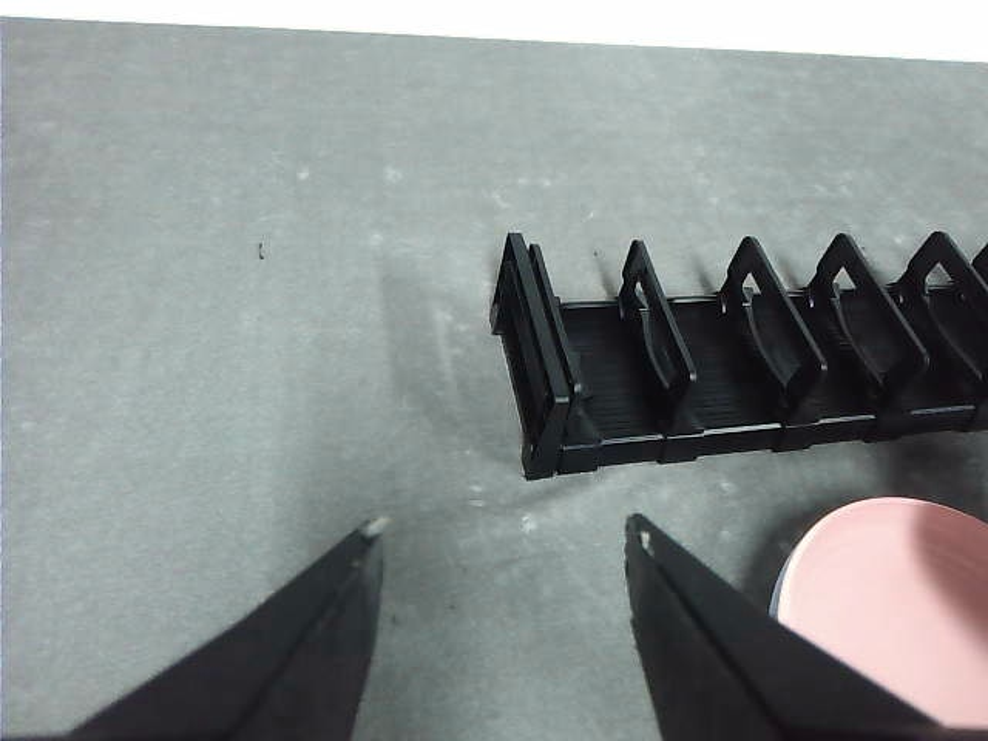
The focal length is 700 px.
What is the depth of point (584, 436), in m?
0.39
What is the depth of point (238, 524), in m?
0.36
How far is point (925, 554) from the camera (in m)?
0.40
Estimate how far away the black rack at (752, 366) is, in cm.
44.8
